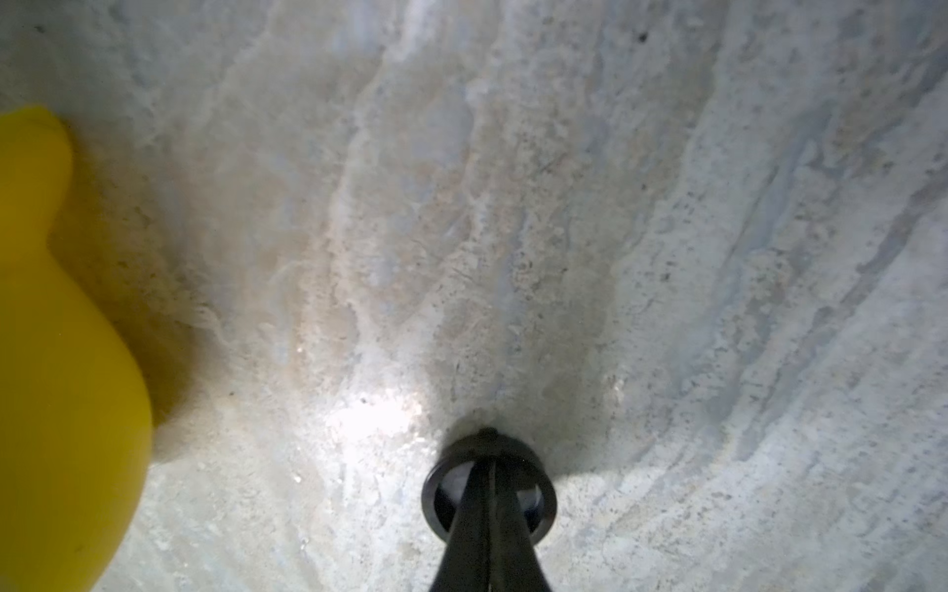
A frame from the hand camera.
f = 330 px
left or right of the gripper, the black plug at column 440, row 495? left
